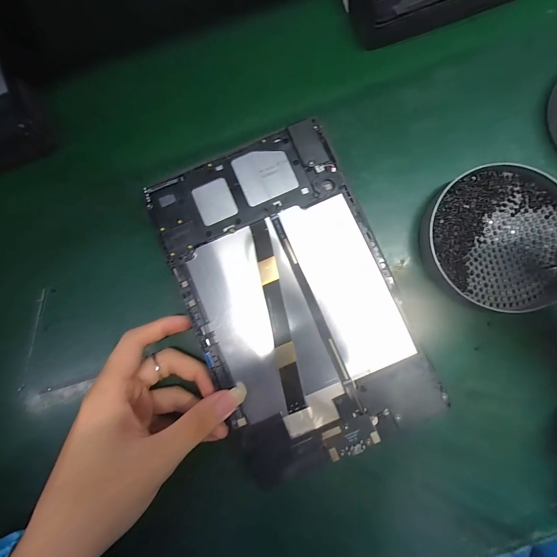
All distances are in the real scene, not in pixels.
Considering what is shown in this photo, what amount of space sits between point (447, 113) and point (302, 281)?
0.650ft

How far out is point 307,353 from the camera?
208mm

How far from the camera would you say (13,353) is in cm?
23.2

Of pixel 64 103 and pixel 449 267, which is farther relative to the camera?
pixel 64 103

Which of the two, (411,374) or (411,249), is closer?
(411,374)

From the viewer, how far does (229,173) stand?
0.22 m

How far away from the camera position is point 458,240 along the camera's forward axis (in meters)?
0.22

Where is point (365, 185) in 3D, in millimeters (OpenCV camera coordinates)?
(75, -80, 240)

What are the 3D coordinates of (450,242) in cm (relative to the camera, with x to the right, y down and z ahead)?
(13.8, -2.9, 22.2)

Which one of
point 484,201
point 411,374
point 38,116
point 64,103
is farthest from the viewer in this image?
point 64,103

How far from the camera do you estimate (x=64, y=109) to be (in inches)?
11.93

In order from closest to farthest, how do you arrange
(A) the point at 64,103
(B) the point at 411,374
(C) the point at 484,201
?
(B) the point at 411,374
(C) the point at 484,201
(A) the point at 64,103

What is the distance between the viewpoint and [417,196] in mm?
239

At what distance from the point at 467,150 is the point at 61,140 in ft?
1.26

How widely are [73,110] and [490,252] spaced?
0.45 metres

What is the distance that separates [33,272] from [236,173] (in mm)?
181

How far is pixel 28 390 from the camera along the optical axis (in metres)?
0.29

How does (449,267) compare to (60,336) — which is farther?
(60,336)

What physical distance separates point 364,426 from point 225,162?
22.7 cm

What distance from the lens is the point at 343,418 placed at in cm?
20.1

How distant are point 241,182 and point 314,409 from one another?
0.18 m

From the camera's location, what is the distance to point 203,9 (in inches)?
35.52

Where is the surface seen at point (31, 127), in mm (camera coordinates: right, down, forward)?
(-218, -133, 245)
